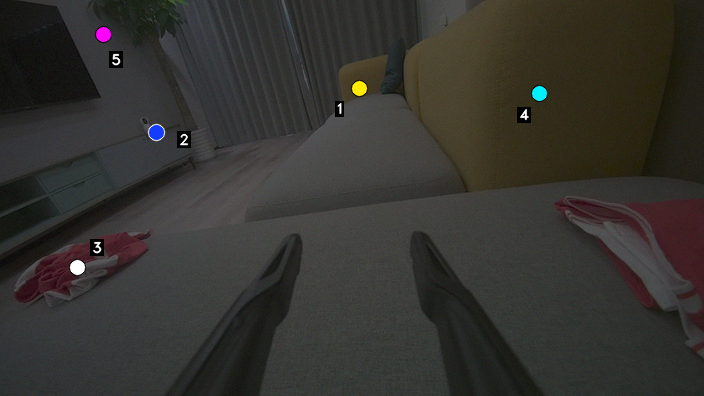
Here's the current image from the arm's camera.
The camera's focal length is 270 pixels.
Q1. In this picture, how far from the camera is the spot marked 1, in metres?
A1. Around 2.67 meters.

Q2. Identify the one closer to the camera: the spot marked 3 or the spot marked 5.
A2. the spot marked 3

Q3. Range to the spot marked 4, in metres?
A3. The depth is 0.45 meters.

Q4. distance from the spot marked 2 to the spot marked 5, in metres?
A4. 1.02 meters or so.

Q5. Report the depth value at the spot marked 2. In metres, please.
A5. The spot marked 2 sits about 2.61 meters away.

